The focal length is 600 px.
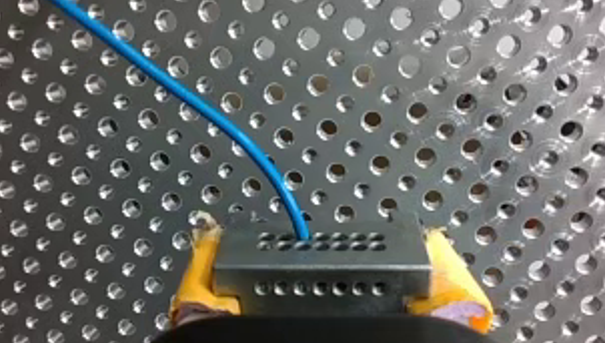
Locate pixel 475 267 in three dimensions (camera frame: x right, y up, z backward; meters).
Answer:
(0.078, -0.043, -0.272)

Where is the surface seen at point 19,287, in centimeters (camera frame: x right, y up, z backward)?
(-14.5, -5.9, -31.1)

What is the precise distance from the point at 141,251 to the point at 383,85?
5.59 inches

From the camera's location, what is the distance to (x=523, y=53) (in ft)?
0.81

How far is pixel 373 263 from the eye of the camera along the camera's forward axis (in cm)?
11.7

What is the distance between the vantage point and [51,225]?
0.30m

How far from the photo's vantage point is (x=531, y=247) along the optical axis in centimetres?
26.7

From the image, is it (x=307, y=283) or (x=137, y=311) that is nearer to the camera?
(x=307, y=283)

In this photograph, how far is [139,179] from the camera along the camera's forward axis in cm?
28.5

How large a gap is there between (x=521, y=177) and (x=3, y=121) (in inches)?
9.43

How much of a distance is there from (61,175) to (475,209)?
19.4 cm

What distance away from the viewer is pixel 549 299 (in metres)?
0.27

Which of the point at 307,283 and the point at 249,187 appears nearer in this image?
the point at 307,283

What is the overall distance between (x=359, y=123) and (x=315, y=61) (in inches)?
1.30

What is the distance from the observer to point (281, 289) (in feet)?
0.39

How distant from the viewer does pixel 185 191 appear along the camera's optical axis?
283 millimetres
